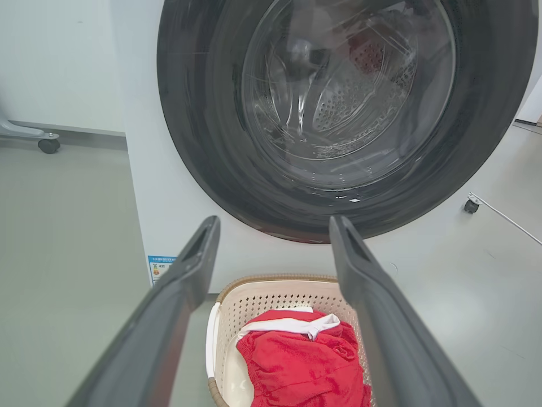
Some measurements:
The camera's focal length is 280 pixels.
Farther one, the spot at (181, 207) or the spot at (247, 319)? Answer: The spot at (247, 319)
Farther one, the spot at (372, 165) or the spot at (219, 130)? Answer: The spot at (372, 165)
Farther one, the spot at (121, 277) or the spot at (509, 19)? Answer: The spot at (121, 277)
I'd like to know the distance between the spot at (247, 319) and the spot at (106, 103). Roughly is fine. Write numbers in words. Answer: Ninety-four centimetres
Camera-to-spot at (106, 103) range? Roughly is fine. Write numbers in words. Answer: One hundred one centimetres
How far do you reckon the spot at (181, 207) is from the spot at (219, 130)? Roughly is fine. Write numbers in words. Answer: Fourteen centimetres
